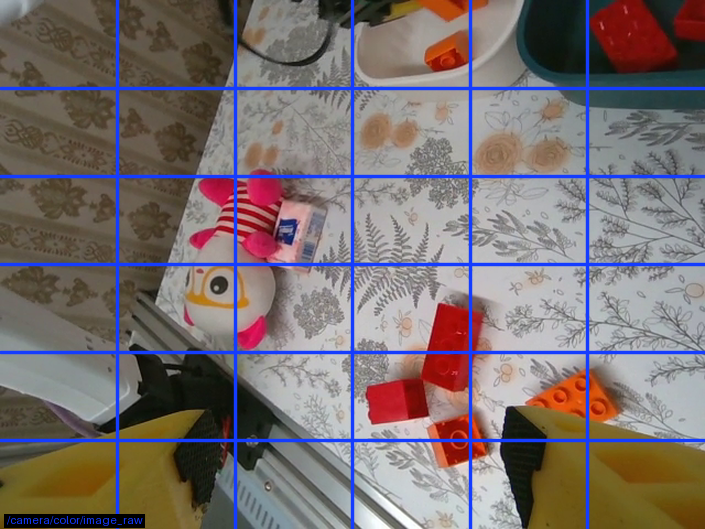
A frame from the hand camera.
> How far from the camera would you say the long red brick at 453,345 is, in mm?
Approx. 335 mm
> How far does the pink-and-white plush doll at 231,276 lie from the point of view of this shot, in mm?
Approx. 465 mm
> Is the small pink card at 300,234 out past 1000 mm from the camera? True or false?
False
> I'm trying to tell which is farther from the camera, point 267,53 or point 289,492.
Point 267,53
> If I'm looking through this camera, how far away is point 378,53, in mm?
Approx. 421 mm
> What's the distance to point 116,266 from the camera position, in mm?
Approx. 715 mm
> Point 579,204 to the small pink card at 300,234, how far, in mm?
Approx. 271 mm
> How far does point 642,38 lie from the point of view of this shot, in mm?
Approx. 287 mm
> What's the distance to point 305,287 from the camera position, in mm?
Approx. 484 mm
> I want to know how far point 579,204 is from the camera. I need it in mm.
Approx. 315 mm
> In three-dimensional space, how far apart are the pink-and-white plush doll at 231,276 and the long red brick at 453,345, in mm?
Approx. 252 mm
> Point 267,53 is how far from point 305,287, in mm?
Approx. 374 mm
